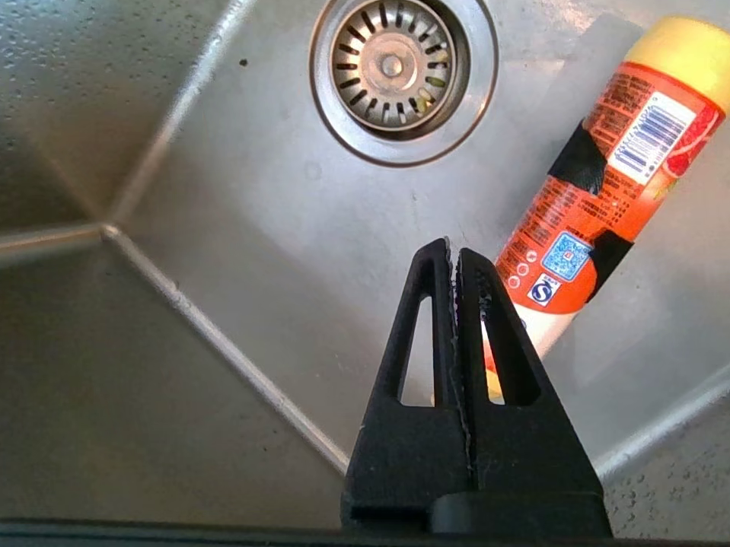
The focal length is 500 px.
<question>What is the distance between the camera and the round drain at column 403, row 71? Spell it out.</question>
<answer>Twenty-nine centimetres</answer>
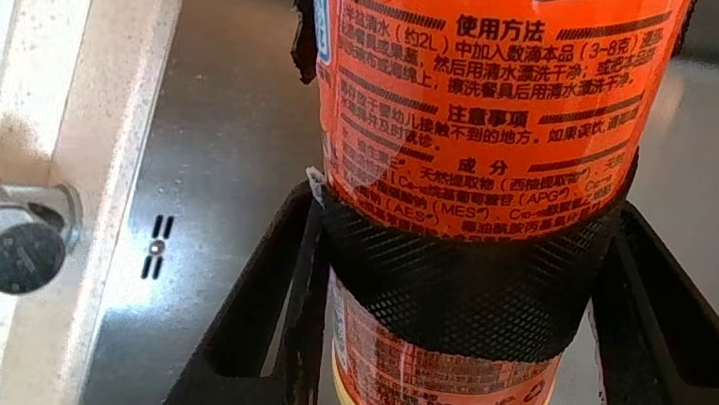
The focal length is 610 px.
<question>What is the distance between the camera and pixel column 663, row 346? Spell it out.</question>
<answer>Nine centimetres</answer>
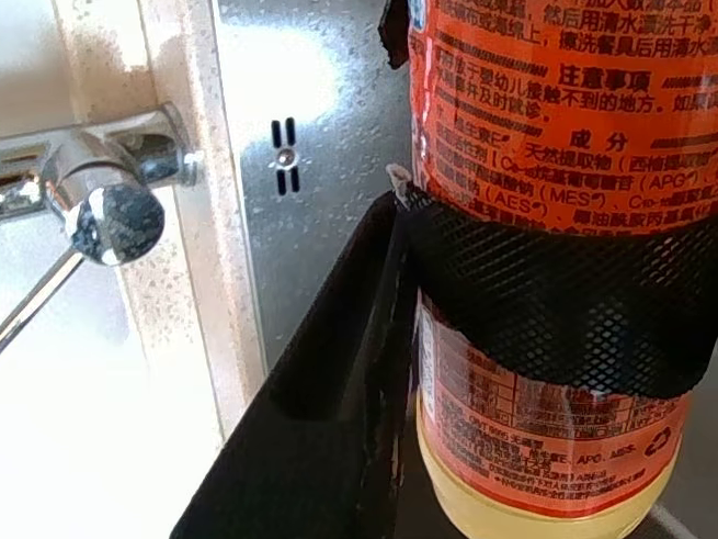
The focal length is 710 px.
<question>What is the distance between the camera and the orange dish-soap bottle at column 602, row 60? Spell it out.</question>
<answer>Eight centimetres</answer>
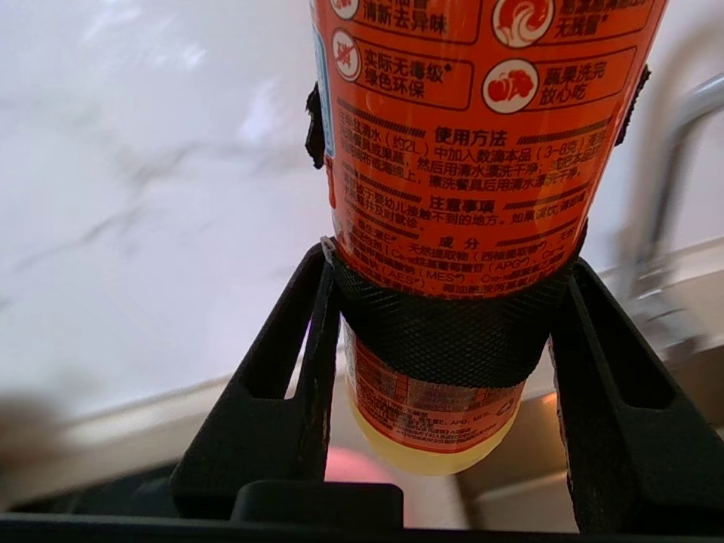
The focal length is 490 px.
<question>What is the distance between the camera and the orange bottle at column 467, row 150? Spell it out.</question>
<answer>Eight centimetres</answer>
